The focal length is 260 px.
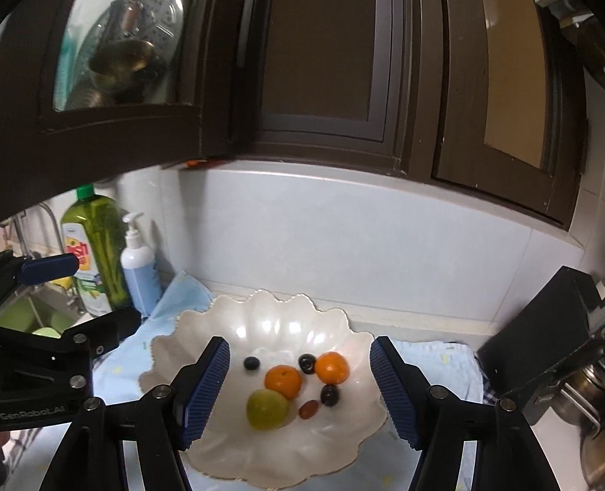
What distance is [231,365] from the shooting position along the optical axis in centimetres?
32.0

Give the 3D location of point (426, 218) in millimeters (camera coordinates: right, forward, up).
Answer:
(167, 322, 39)

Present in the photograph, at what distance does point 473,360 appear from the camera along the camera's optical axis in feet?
1.019

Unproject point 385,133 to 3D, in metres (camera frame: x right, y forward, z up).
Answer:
(0.147, 0.418, 0.204)

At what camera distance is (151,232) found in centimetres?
40.0

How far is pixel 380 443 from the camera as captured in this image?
22.8 cm

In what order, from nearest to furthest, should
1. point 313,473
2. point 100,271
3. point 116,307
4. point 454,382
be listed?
point 313,473 → point 454,382 → point 100,271 → point 116,307

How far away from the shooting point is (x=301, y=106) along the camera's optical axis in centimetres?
43.0

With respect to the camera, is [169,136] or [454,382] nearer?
[169,136]

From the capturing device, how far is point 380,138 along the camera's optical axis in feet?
1.394

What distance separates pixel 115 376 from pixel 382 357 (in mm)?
368

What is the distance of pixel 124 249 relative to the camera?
361 mm

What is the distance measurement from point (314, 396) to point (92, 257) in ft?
1.269

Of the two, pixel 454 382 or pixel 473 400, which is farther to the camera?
pixel 454 382

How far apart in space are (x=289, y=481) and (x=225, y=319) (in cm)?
25.2

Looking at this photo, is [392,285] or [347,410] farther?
[392,285]

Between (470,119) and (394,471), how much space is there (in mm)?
491

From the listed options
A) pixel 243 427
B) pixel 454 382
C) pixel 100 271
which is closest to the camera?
pixel 243 427

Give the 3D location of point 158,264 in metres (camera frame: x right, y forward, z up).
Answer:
(-0.265, 0.426, -0.030)

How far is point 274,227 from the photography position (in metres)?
0.363

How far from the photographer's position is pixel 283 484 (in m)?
0.139

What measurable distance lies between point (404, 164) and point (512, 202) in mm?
214

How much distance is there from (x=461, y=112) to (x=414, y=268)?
0.852ft
